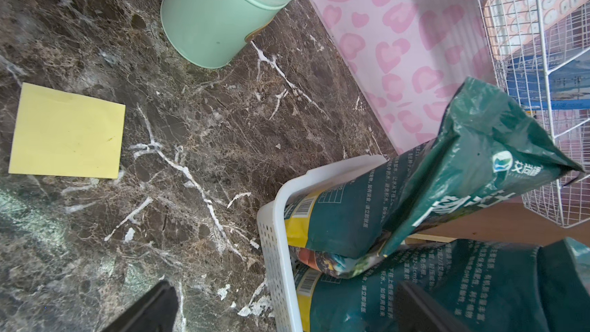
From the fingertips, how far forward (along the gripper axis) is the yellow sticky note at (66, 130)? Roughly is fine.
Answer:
6in
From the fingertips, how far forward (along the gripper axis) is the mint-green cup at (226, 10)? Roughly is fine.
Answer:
8in
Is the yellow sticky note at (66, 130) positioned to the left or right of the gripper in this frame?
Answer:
left
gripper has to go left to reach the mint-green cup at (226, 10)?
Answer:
yep
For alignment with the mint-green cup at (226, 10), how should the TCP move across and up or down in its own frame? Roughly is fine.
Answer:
2in to the left / 4in up
